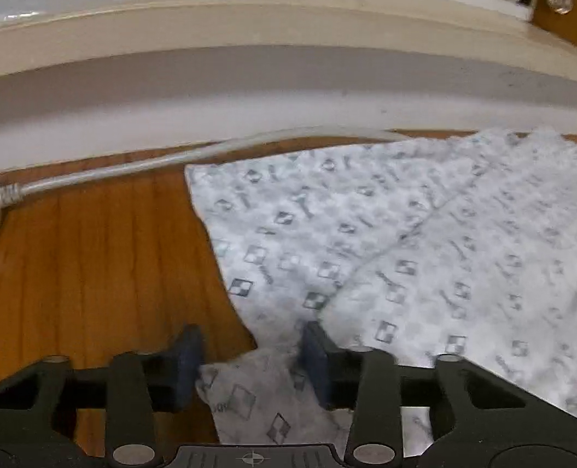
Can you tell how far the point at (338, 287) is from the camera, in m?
Maybe 0.184 m.

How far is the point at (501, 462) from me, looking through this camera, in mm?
The camera is 55 mm from the point at (501, 462).

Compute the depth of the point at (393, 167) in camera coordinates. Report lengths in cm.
The camera is 26.9 cm from the point at (393, 167).

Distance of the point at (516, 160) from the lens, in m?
0.312 m.

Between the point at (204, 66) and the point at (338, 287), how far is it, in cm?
It's about 16.9 cm.

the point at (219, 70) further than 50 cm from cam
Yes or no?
no

